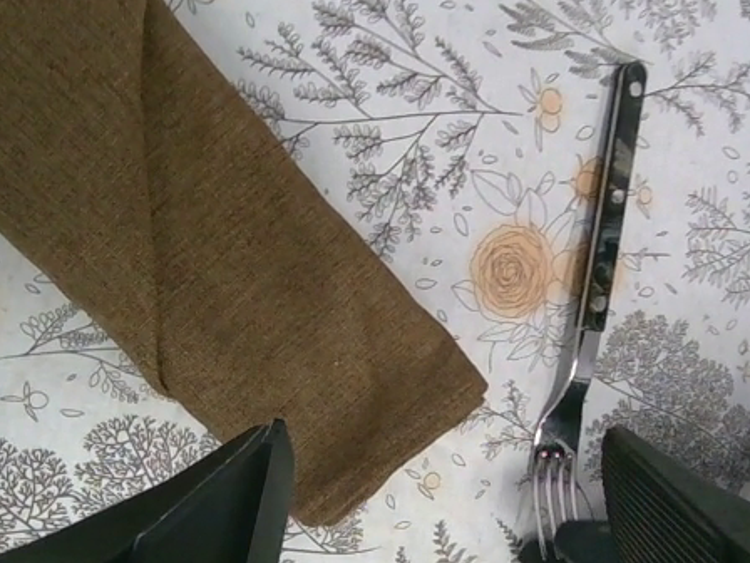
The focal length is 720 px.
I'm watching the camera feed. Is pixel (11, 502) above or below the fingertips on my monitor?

In the photo, pixel (11, 502) is below the fingertips.

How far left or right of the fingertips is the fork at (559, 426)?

For the fork at (559, 426): 5.0 centimetres to the right.

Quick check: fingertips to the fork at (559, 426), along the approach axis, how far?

9.6 centimetres along the approach axis.

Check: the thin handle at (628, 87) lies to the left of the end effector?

no

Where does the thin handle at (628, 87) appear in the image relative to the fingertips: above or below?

The thin handle at (628, 87) appears above the fingertips in the image.

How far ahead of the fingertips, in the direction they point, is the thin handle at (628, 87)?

19.9 centimetres forward.

